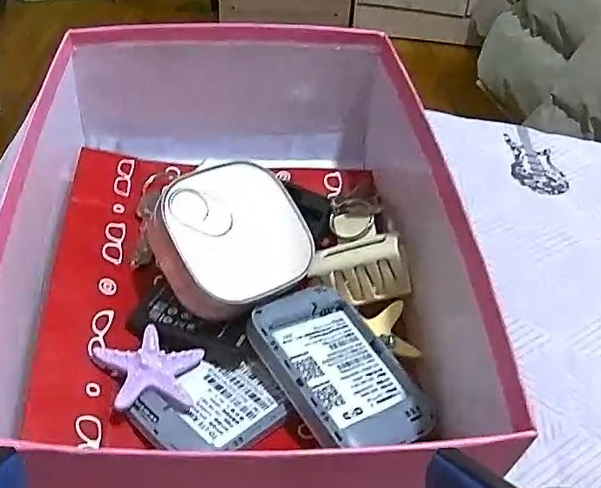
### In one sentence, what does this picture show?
An open box with pink edges holds a jumble of small items, including a white rounded case, a purple starfish and devices with printed labels.

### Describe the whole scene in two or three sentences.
An open box with pink edges and a red patterned bottom sits on a pale cloth with a guitar design. Inside are a white rounded case, a beige claw-like hair clip, star shapes in purple and yellow, and grey devices with printed labels. Part of a wooden floor shows in the background.

### am i right that the spot at column 72, row 213 is further from camera than the white rounded case seen at column 234, row 241
True or false?
True

### Compute the depth of the beige comb seen at column 365, row 271 in camera coordinates.
34.3 cm

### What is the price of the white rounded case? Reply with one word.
Unknown

### What is the distance between the camera and the purple starfish seen at column 147, row 367?
28.5 cm

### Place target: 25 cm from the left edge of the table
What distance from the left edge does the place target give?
The place target gives 25 cm.

